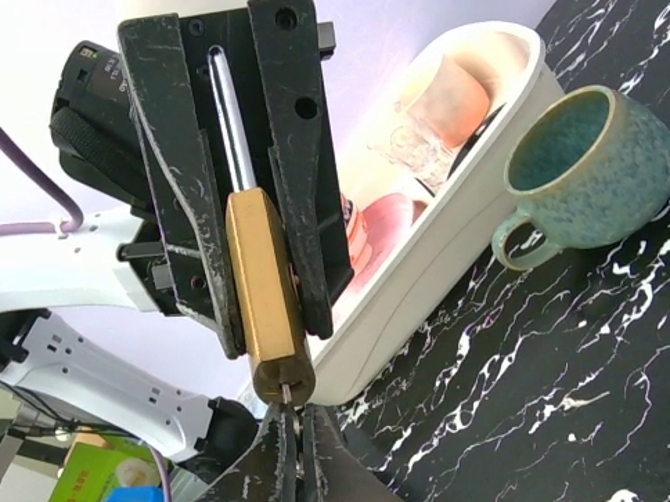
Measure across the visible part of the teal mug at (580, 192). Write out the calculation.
Physical size ≈ 11.4 cm
Edges: (524, 136), (625, 237)
Size in the image = √((625 − 524)² + (237 − 136)²) = 143 px
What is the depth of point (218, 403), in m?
0.591
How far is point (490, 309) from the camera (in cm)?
50.3
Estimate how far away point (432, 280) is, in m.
0.545
